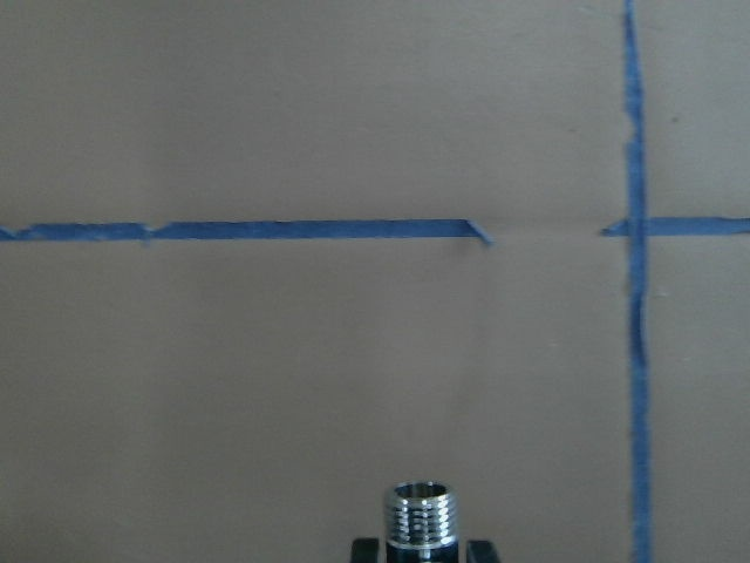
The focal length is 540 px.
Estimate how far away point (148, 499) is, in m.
0.308
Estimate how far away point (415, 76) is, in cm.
29.9
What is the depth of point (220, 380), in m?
0.305
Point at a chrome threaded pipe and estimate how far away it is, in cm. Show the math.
Position in the image: (420, 507)
Opposite edges: (386, 521), (457, 521)
Size in the image = 457 - 386 = 71 px
Physical size ~ 2.0 cm
Distance from the camera = focal length * physical size / size in the image = 540 * 2.0 / 71 = 15.2 cm
